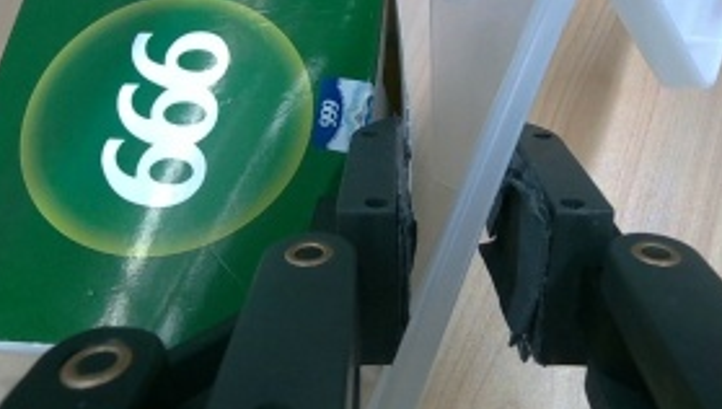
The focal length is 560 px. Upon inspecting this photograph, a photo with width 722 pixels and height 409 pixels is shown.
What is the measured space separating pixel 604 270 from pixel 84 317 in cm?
8.4

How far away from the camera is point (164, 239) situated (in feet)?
0.33

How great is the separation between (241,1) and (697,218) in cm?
14.8

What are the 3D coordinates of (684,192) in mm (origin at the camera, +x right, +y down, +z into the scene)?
(104, -4, 171)

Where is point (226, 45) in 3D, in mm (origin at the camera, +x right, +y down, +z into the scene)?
(-26, -31, 112)

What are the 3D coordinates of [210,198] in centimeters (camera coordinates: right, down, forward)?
(-2.6, -0.1, 10.3)

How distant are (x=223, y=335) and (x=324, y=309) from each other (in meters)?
0.02

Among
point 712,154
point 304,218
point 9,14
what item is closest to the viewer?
point 304,218

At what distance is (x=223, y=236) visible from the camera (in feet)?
0.33

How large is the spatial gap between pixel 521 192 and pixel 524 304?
1.7 centimetres

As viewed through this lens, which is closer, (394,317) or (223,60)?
(394,317)

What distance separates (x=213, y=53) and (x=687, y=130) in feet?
0.50

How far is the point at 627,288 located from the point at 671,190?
0.13 metres

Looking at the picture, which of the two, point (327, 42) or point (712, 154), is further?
point (712, 154)

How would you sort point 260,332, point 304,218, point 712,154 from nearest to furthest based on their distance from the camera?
1. point 260,332
2. point 304,218
3. point 712,154

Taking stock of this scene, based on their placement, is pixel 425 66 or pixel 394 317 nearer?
pixel 394 317

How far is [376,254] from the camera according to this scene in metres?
0.08

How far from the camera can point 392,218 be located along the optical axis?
2.95 inches

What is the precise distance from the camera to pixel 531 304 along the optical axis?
3.26 inches

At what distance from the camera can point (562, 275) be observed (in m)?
0.08

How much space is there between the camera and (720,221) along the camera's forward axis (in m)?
0.17

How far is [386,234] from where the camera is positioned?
0.08m

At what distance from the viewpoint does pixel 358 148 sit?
0.09 metres
